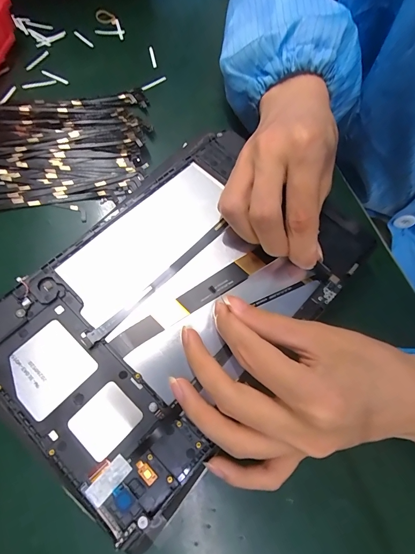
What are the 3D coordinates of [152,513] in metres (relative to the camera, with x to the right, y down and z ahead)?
(-0.028, 0.116, 0.144)

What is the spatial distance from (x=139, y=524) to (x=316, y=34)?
0.317 m

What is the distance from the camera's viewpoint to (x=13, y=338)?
172 millimetres

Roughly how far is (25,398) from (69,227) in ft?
0.433

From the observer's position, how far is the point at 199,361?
161 mm

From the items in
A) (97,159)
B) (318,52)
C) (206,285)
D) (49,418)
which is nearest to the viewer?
(49,418)

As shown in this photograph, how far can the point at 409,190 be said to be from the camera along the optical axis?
29.1cm

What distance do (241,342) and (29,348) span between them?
0.122m

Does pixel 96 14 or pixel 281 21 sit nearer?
pixel 281 21

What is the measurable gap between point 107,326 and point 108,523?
0.320 feet

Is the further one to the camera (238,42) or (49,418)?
(238,42)

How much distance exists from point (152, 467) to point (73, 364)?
0.230 ft

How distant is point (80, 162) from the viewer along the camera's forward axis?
25.5 cm

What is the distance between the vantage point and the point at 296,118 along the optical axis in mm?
188

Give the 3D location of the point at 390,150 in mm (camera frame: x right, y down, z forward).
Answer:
(161, -112, 281)

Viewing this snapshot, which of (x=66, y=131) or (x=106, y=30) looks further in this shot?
(x=106, y=30)

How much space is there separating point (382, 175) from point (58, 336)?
0.317m

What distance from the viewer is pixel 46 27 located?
33.1cm

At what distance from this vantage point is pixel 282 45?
228 millimetres

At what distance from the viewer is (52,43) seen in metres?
0.327

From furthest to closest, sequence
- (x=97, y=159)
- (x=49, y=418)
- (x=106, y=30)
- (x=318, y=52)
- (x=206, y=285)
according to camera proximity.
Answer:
(x=106, y=30)
(x=97, y=159)
(x=318, y=52)
(x=206, y=285)
(x=49, y=418)

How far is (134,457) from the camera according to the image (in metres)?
0.153

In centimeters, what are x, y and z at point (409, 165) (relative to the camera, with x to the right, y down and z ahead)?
(17.3, -9.5, 27.2)
